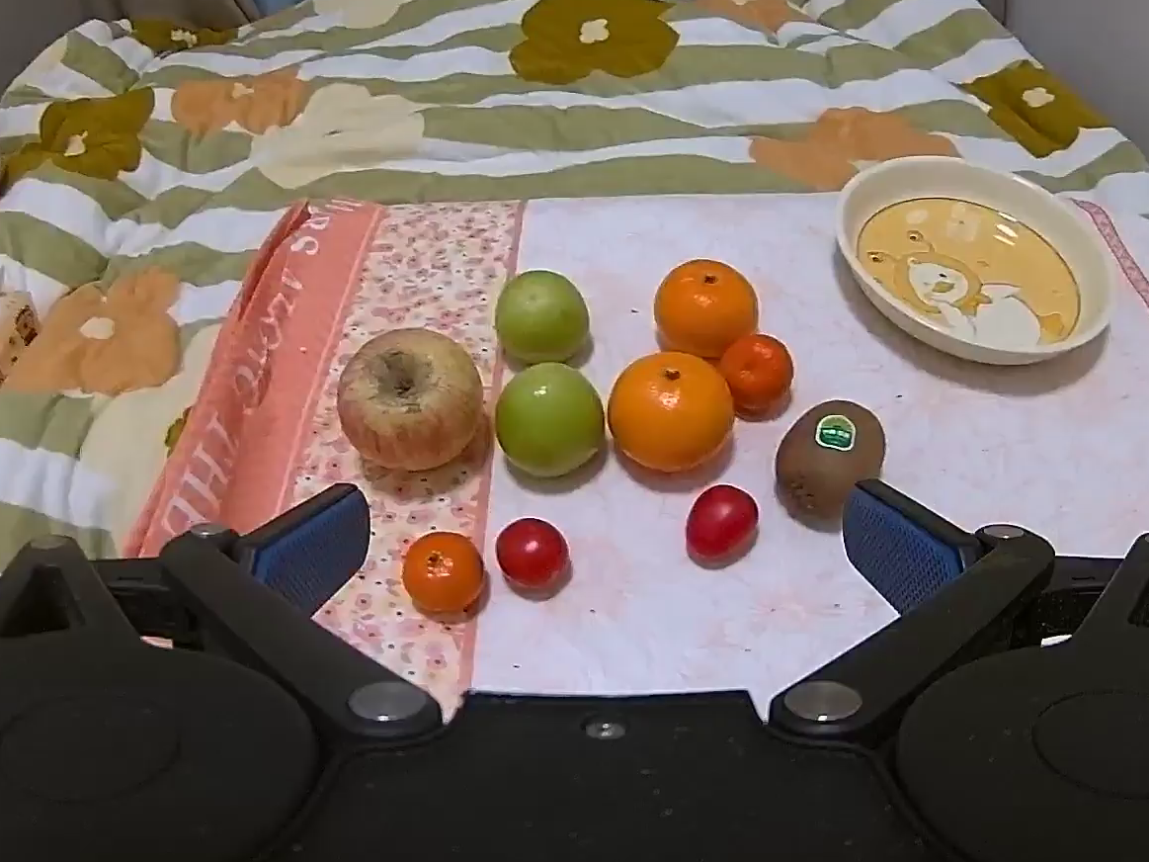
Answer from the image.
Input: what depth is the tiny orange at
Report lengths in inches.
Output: 11.9 in
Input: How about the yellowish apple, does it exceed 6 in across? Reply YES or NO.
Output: NO
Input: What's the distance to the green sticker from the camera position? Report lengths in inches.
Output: 12.9 in
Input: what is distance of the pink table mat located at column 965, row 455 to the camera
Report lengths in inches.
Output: 14.1 in
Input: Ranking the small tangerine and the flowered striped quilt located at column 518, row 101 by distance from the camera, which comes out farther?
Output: the flowered striped quilt
